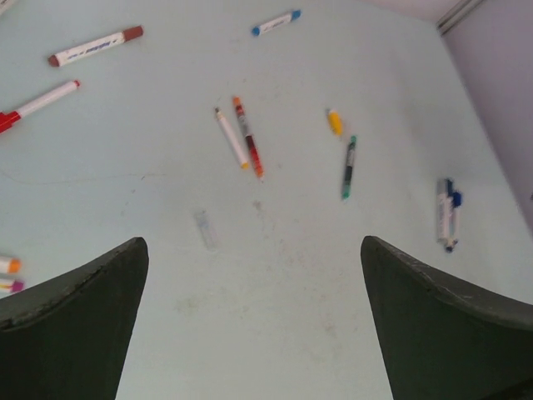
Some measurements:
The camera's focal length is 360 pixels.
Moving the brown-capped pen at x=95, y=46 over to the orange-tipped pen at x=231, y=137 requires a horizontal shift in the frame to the right.
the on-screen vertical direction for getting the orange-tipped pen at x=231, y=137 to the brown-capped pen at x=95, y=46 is up
